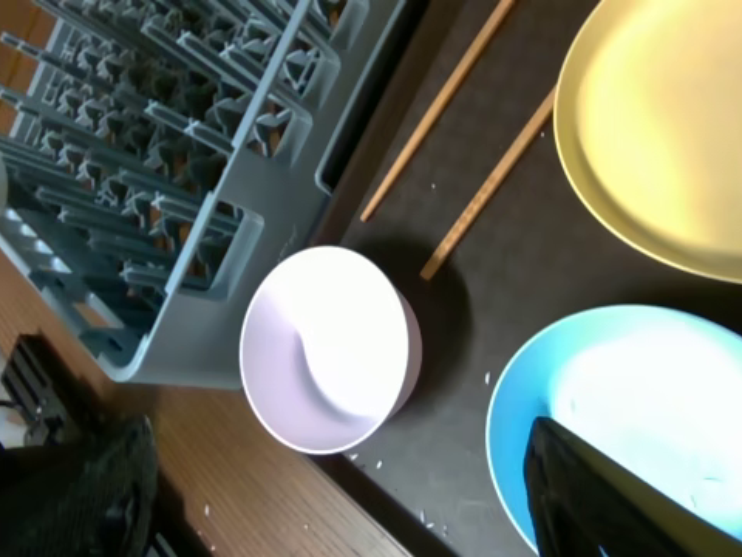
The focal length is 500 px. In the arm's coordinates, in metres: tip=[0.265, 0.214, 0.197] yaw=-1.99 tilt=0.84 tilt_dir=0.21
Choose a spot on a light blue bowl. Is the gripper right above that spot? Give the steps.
Light blue bowl: at (645, 378)
Where the gripper would land: (550, 415)
Offset right in the picture ≈ 0.045 m
Offset up in the picture ≈ 0.019 m
Picture right, in the arm's axes = (cos(yaw), sin(yaw)) = (cos(-1.99), sin(-1.99)) = (-0.407, -0.913)
Picture up, in the arm's axes = (-sin(yaw), cos(yaw)) = (0.913, -0.407)
Move = offset right × picture right + offset up × picture up = 0.045 × (-0.407, -0.913) + 0.019 × (0.913, -0.407) = (-0.001, -0.049) m
Target = tip + move = (0.265, 0.214) + (-0.001, -0.049) = (0.264, 0.165) m
Distance to move = √((-0.001)² + (-0.049)²) = 0.049 m
Lined up (within 0.02 m)? 0.049 ≥ 0.02, so no
